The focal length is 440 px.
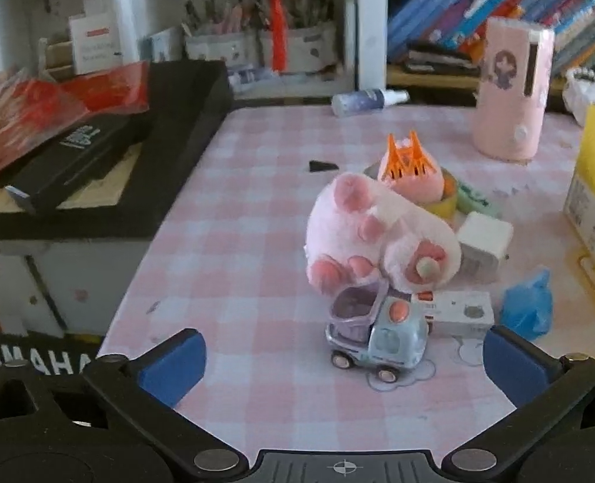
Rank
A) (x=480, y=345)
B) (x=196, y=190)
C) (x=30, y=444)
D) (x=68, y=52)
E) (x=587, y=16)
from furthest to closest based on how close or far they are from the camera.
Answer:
(x=68, y=52) → (x=587, y=16) → (x=196, y=190) → (x=480, y=345) → (x=30, y=444)

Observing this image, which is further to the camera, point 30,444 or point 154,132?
point 154,132

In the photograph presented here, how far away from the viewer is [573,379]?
0.076 metres

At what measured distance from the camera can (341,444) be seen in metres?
0.221

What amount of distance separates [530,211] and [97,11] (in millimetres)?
781

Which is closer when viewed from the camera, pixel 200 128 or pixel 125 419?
pixel 125 419

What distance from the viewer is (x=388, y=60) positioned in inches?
26.31

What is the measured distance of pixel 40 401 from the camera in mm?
73

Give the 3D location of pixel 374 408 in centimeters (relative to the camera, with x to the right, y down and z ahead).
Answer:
(4.2, 9.6, 23.7)

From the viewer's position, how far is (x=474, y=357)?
25.8 cm

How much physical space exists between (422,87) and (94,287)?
34.39 inches

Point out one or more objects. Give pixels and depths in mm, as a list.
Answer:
- pink checked table (239, 242): 374 mm
- small spray bottle (368, 100): 594 mm
- blue wrapper (527, 305): 251 mm
- small white carton (457, 307): 276 mm
- pink cylinder (512, 91): 424 mm
- pink plush pig (374, 240): 276 mm

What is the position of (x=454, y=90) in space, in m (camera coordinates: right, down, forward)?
(0.248, -0.243, 0.645)

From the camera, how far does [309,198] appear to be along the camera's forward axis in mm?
426

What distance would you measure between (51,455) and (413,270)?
0.814 ft

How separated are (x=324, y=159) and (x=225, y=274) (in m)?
0.210

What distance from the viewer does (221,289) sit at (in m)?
0.328

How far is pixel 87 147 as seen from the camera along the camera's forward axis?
1.439ft
